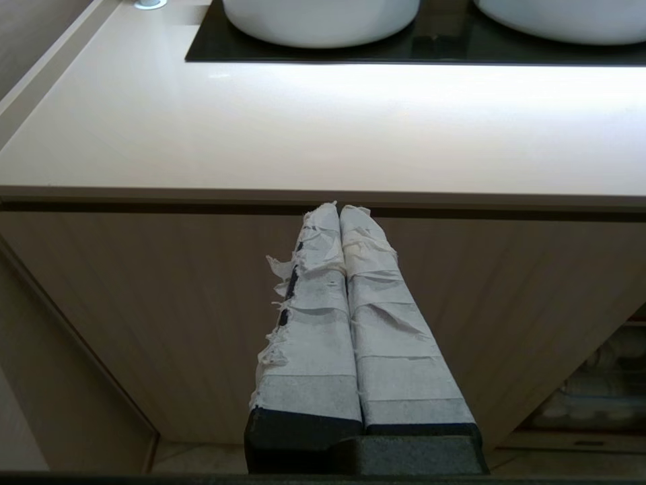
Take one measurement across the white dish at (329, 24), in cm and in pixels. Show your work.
Physical span ≈ 27.5 cm
Endpoints: (233, 24), (408, 24)
Span in pixels = 408 - 233 = 175 px
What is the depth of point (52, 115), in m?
0.56
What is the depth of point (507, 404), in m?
0.86
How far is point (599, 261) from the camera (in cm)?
51.1
